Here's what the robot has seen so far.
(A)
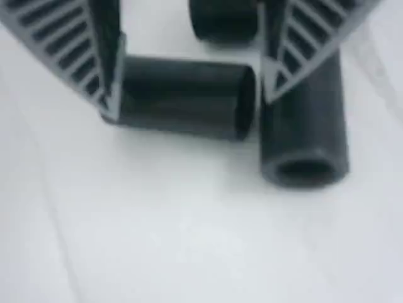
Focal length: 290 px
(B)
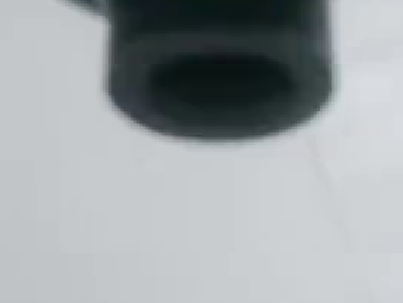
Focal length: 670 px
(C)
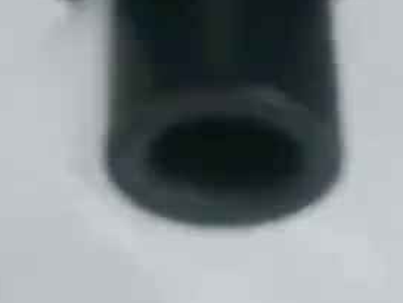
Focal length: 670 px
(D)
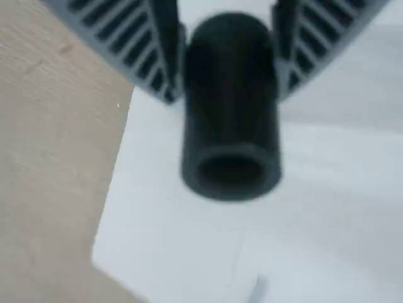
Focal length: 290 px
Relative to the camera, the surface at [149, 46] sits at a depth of 3.0 in.
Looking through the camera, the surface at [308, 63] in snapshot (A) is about 3.1 in away.
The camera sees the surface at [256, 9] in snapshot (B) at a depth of 4.1 in.
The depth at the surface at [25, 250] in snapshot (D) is 11.0 in.
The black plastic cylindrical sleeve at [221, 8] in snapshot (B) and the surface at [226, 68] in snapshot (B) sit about 0.9 in from each other.
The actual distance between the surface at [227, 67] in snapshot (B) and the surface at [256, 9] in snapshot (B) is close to 0.9 in.
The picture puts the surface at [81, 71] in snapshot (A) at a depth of 3.5 in.
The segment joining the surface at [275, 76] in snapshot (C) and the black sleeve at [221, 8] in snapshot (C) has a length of 0.4 in.
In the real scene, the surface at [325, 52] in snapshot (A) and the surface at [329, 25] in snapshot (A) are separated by 0.3 in, point to point.
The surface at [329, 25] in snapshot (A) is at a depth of 2.7 in.
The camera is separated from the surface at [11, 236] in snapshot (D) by 10.9 in.
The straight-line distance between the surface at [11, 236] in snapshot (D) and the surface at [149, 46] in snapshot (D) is 11.2 in.
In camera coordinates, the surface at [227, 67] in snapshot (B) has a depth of 4.9 in.
